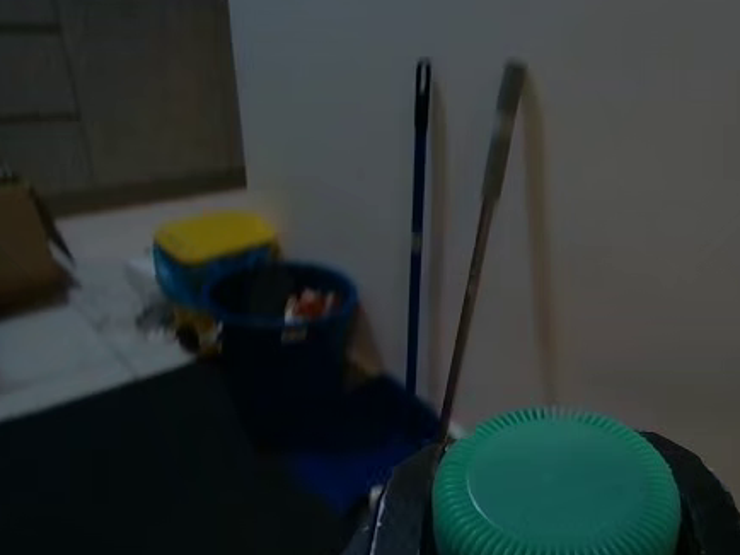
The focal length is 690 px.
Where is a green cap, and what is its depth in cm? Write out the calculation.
Location: (556, 506)
Edge pixels: (435, 535), (677, 535)
Span in the image = 677 - 435 = 242 px
Real span ≈ 2.6 cm
Distance from the camera = focal length * real span / span in the image = 690 * 2.6 / 242 = 7.4 cm
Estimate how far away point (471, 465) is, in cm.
7.9
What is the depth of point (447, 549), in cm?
7.3
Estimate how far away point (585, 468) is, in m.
0.077
